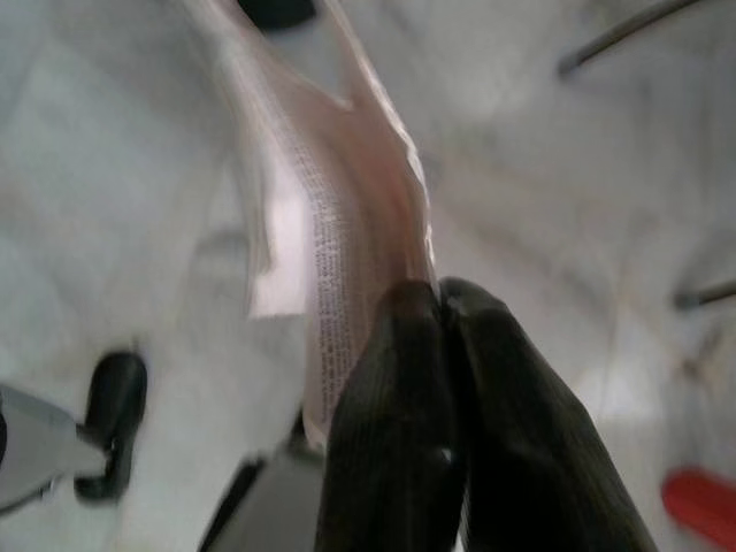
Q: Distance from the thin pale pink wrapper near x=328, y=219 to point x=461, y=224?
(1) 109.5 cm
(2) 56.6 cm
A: (2) 56.6 cm
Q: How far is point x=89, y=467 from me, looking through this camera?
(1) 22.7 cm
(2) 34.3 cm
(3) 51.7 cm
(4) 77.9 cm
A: (3) 51.7 cm
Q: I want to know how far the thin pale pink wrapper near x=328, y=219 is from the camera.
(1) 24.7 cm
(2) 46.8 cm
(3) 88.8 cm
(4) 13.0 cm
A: (4) 13.0 cm
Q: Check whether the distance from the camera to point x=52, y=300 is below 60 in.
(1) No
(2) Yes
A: (2) Yes
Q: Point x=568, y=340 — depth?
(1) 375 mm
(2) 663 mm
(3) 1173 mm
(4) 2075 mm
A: (2) 663 mm
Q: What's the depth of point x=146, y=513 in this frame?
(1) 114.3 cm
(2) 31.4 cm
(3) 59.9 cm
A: (3) 59.9 cm
